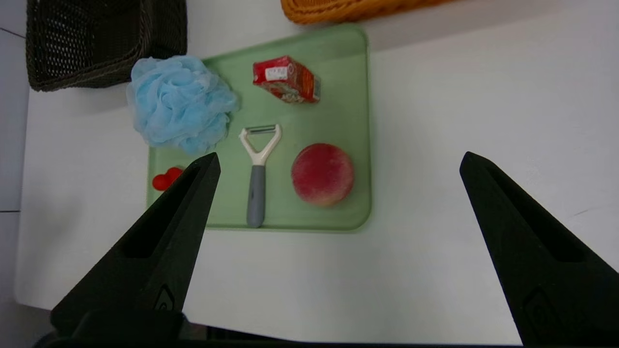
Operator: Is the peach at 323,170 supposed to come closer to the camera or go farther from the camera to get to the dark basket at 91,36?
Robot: farther
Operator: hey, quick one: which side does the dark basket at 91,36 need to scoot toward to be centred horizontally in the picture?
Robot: right
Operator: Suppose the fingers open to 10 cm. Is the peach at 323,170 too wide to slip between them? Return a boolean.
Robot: false
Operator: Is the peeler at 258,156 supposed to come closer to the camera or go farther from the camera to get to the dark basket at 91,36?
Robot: farther
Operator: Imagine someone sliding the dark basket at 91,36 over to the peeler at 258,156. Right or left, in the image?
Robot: right
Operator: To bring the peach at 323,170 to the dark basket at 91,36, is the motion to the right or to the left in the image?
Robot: left
